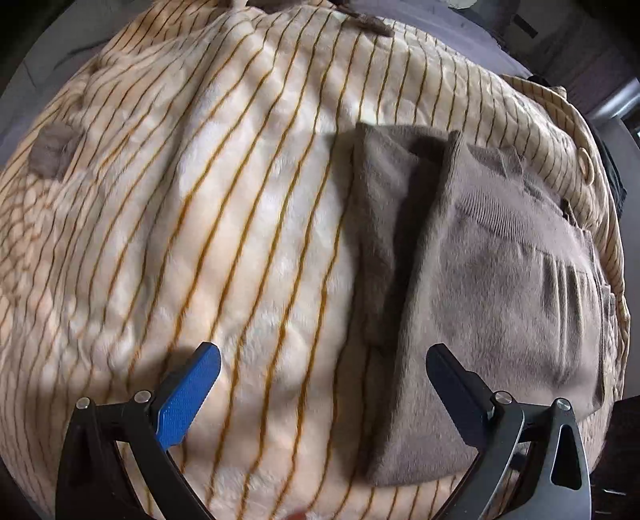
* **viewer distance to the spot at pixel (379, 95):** 7 inches.
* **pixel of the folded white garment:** Not visible.
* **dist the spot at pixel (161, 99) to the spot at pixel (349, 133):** 6 inches.
